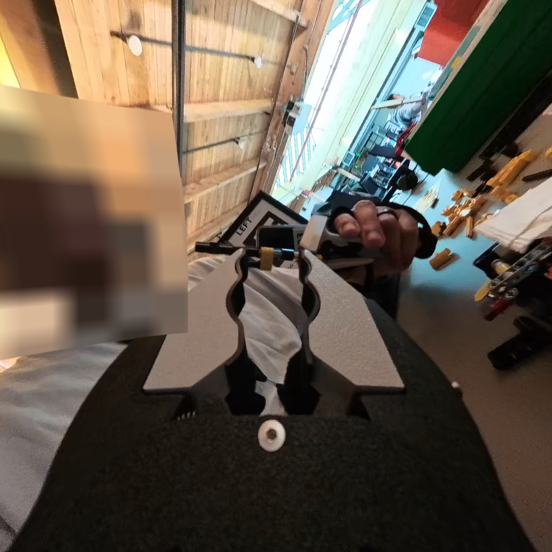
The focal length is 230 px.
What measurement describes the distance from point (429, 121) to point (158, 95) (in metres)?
3.439

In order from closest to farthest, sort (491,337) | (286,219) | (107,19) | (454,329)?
(491,337) → (454,329) → (286,219) → (107,19)

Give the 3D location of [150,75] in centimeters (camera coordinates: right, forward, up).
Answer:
(-138.3, 254.7, 220.5)

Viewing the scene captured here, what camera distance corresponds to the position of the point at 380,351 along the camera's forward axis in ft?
0.238

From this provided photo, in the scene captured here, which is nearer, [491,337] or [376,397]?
[376,397]

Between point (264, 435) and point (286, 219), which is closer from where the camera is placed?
point (264, 435)

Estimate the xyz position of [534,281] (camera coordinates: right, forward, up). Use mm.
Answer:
(134, 120, -3)

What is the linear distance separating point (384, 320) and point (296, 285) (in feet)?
1.207

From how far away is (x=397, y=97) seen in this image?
13.438 ft

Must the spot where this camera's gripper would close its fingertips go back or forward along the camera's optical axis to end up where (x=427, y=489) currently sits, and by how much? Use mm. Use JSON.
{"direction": "back", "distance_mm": 110}

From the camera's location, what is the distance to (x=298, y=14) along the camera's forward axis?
3.526 metres

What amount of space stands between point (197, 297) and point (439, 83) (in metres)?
1.268

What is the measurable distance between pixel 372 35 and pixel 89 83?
16.927 ft

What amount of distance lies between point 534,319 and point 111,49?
11.006 feet

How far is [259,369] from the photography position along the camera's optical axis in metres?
0.305

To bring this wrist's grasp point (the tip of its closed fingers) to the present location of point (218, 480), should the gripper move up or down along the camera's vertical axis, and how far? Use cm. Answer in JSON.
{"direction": "down", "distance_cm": 5.3}

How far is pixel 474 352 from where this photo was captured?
15.5cm

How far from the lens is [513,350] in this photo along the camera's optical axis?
0.126m

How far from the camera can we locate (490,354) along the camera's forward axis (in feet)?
0.445

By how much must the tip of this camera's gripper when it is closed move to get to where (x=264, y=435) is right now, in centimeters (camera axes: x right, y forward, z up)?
(-0.2, -10.1, -5.0)

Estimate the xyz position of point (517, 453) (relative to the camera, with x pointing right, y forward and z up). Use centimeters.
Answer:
(10.7, 10.3, -7.9)

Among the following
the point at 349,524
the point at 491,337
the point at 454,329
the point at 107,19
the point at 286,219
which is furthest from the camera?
the point at 107,19

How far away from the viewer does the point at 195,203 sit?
4.481 m

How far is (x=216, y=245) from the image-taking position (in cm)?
14.6

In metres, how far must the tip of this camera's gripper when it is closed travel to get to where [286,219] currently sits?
0.672

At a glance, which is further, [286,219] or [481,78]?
[286,219]

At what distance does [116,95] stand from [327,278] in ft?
11.043
